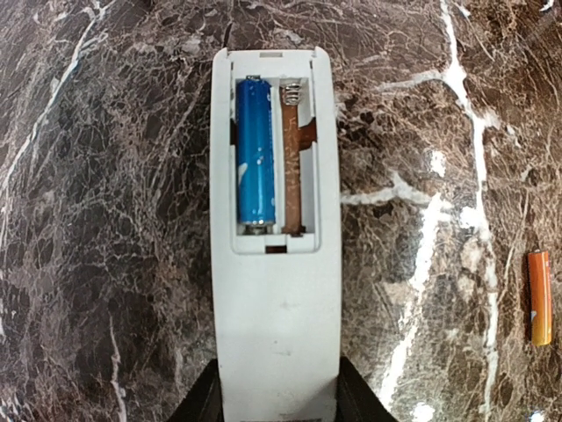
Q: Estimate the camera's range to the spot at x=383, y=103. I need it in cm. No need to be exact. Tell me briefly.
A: The spot at x=383, y=103 is at a depth of 12 centimetres.
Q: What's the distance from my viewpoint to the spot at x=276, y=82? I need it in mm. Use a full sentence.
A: The spot at x=276, y=82 appears at a camera distance of 86 millimetres.
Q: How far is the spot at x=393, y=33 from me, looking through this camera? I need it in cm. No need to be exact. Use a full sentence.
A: From the lens, the spot at x=393, y=33 is about 13 centimetres away.
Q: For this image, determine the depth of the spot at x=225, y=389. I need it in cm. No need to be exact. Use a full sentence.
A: Measured from the camera, the spot at x=225, y=389 is 8 centimetres away.
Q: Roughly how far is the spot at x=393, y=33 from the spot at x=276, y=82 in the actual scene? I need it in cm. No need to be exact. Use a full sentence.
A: In the real scene, the spot at x=393, y=33 and the spot at x=276, y=82 are separated by 9 centimetres, point to point.
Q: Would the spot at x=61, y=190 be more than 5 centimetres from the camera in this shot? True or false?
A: True
